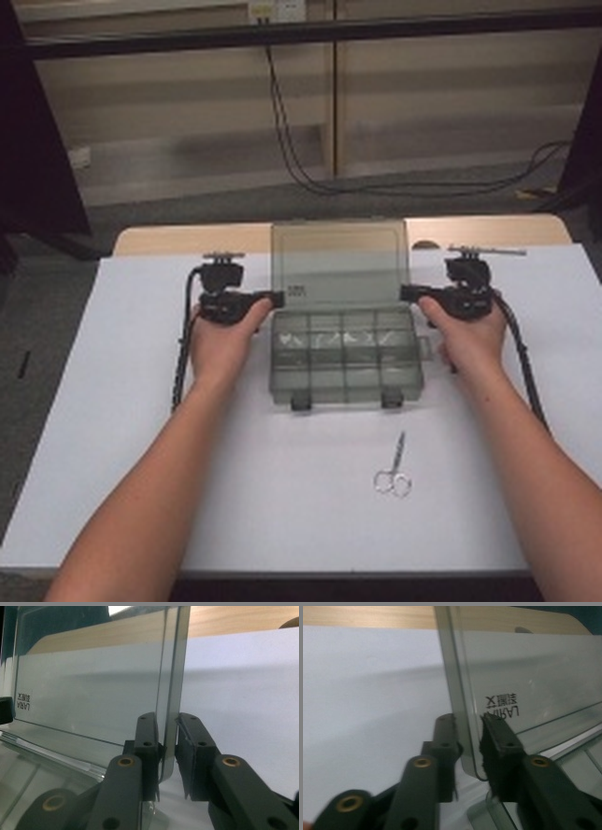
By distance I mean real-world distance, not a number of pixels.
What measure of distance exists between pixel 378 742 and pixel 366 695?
0.037 metres

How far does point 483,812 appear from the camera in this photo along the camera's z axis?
0.127 m

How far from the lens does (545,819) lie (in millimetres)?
51

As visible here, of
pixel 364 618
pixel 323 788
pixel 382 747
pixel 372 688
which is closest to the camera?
pixel 323 788

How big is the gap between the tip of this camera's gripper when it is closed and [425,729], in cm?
4.0

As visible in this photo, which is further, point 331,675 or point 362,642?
point 362,642

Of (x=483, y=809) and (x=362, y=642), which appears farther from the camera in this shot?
(x=362, y=642)

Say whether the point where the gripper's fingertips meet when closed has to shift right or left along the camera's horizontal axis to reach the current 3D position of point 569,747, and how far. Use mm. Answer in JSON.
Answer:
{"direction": "right", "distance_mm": 101}

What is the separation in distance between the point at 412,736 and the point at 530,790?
9.1 centimetres

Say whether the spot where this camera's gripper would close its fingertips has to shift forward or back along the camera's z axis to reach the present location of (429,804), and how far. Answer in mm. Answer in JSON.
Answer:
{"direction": "back", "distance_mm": 62}

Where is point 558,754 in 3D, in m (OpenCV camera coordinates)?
(0.093, 0.033, 0.179)

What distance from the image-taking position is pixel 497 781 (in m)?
0.075

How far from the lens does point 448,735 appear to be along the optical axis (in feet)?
0.281

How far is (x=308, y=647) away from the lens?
0.143 meters

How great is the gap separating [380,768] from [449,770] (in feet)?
0.202

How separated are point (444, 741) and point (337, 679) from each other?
103 millimetres

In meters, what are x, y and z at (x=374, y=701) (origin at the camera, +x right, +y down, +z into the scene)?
(-0.054, -0.011, 0.140)

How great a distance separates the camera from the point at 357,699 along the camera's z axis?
0.447 ft

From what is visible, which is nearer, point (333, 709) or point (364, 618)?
point (333, 709)

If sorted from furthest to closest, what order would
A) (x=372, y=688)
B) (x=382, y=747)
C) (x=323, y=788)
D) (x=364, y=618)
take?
(x=364, y=618) → (x=372, y=688) → (x=382, y=747) → (x=323, y=788)

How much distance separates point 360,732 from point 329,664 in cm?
5.9

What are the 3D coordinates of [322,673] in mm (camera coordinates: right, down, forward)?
(-89, -30, 136)

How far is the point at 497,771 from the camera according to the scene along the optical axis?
75 millimetres

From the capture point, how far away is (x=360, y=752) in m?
0.118

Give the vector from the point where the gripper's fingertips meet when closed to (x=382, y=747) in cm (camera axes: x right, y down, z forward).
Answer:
(-5.1, 1.1, 1.1)

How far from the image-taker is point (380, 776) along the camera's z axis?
0.116 meters

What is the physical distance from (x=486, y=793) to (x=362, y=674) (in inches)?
4.80
